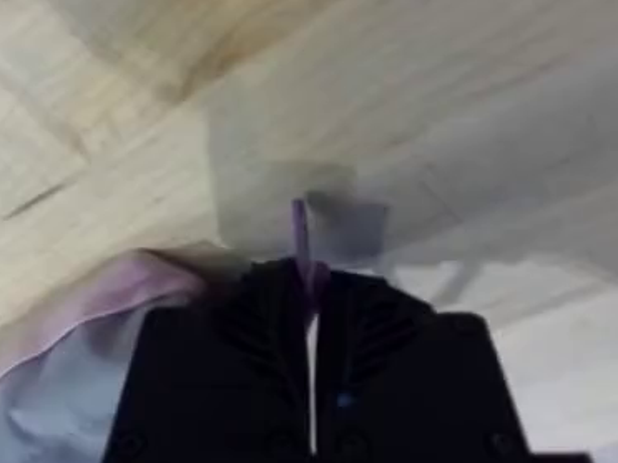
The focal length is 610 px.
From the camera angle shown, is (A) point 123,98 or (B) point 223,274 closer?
(A) point 123,98

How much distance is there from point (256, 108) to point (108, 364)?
0.106 meters

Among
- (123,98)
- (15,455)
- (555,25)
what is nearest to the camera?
(555,25)

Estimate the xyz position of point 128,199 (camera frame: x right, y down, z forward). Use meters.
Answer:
(-0.062, -0.011, 0.208)

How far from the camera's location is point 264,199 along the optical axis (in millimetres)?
203

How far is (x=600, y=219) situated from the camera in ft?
0.646

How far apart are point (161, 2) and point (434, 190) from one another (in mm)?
99

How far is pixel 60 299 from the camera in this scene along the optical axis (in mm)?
241

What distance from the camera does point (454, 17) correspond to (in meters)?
0.161

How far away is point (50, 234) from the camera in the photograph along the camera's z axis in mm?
221

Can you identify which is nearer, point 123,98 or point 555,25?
point 555,25

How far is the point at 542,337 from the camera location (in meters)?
0.233

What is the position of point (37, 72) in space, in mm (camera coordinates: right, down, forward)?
(-81, -47, 181)

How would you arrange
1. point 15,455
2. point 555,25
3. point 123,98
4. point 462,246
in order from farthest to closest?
1. point 15,455
2. point 462,246
3. point 123,98
4. point 555,25

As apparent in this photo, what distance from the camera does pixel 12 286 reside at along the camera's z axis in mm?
240

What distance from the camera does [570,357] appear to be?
23.9cm

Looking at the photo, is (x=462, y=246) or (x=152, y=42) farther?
(x=462, y=246)

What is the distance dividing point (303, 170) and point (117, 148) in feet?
0.197

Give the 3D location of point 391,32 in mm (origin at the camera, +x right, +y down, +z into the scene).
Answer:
(22, -54, 165)

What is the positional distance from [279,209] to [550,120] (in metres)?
0.089

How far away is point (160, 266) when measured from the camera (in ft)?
0.715

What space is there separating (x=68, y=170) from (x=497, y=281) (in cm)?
15.3

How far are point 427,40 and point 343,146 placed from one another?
0.041 metres
